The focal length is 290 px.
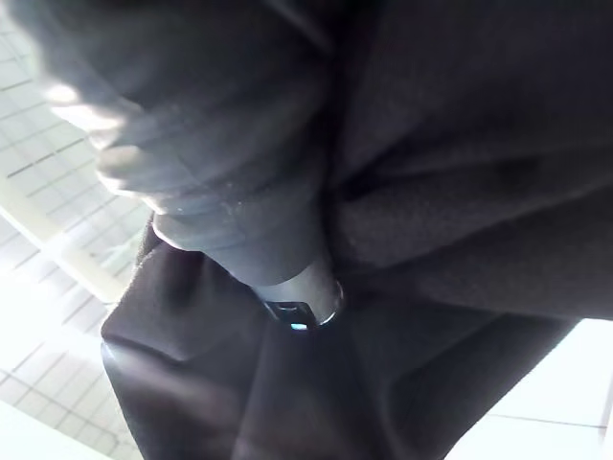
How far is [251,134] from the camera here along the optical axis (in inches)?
1.93

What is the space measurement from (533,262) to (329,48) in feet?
0.184

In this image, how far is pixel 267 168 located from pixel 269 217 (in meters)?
0.011

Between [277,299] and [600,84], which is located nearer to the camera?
[600,84]

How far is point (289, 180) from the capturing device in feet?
0.205

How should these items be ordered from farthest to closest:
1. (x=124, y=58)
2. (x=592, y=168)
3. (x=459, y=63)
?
(x=459, y=63) > (x=592, y=168) > (x=124, y=58)

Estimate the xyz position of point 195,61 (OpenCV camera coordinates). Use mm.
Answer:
(-13, -22, 36)

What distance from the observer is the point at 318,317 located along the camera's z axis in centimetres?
8.5

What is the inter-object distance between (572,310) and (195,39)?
8.9 cm

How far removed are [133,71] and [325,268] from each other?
0.060m

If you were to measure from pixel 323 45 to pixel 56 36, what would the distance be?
0.124 ft

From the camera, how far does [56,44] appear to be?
0.032 metres

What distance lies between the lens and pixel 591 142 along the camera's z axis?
0.056 metres

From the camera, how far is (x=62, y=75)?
0.034 meters

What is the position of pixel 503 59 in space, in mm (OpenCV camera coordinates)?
(50, -44, 71)

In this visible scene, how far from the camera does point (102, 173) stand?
0.051m

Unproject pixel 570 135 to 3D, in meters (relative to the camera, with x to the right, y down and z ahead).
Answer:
(0.052, -0.020, 0.055)

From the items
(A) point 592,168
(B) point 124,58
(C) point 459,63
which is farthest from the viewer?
(C) point 459,63

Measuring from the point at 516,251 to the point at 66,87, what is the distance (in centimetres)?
7.6

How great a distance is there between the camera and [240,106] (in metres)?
0.045

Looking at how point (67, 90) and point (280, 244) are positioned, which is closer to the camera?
point (67, 90)

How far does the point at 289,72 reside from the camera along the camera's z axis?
0.160 feet

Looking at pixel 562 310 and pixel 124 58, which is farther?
pixel 562 310
